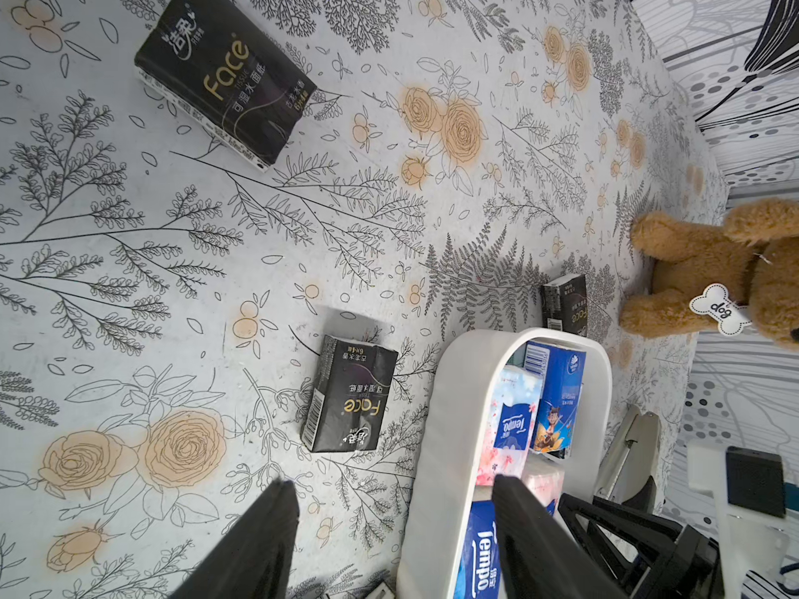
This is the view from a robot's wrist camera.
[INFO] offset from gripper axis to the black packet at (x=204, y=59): Left by 8 cm, up by 11 cm.
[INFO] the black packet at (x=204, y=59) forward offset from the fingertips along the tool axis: 11 cm.
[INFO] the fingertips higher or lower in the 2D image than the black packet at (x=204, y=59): Lower.
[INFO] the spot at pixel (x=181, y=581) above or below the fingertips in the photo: Below.
